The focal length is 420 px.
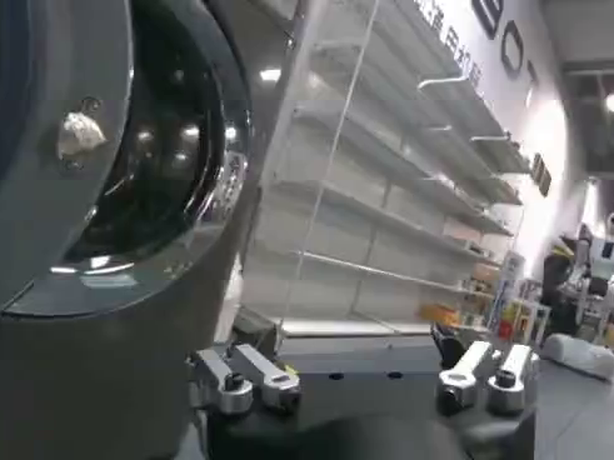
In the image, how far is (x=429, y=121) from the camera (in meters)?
2.525

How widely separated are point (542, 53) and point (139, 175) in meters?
5.057

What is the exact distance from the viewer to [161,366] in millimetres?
821

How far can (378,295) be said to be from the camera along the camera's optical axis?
293.4 cm

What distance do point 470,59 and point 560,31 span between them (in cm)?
208.6

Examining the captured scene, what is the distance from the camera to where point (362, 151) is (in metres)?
2.400

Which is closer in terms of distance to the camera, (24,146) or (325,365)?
(24,146)

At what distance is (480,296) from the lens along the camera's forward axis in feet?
13.436

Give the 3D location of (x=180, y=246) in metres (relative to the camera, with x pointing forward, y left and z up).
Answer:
(0.744, 0.220, -0.030)

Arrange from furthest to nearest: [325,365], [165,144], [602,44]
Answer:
[602,44]
[325,365]
[165,144]

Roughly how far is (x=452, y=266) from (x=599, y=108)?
426.6 centimetres

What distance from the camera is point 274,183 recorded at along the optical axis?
2018mm

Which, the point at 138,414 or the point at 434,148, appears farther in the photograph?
the point at 434,148

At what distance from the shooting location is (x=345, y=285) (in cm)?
263.4

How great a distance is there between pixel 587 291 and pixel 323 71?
3568 mm

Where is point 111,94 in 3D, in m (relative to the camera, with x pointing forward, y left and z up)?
(0.361, 0.163, 0.114)

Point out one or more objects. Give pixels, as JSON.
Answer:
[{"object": "round dark-glass door", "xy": [159, 149]}]

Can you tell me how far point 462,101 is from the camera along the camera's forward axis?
8.882 feet
